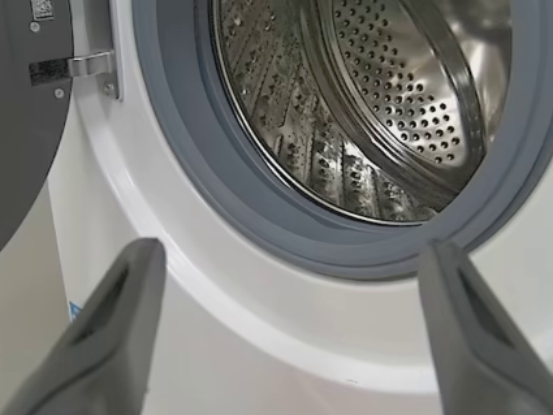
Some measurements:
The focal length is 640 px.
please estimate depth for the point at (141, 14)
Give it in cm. ~50.3 cm.
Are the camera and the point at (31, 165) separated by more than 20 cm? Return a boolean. True
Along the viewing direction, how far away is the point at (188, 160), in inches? ~20.9 in.
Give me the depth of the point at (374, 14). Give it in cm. ~77.1 cm.
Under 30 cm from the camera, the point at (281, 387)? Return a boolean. False
